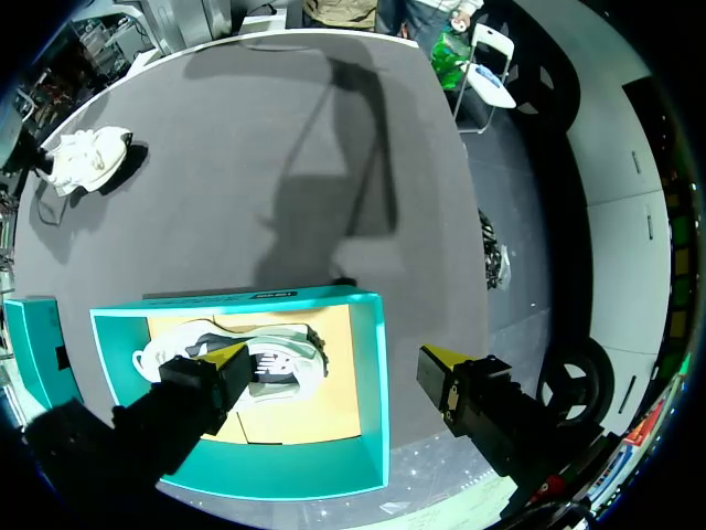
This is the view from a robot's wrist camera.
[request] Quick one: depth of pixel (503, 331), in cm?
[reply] approximately 133.6 cm
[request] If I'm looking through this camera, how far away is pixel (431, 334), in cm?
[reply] approximately 38.3 cm
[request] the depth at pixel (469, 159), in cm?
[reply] approximately 131.1 cm
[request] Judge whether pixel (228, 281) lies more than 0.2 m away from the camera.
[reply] yes
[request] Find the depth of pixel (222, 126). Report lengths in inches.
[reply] approximately 12.8 in
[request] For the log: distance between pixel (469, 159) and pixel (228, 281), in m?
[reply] approximately 1.598 m
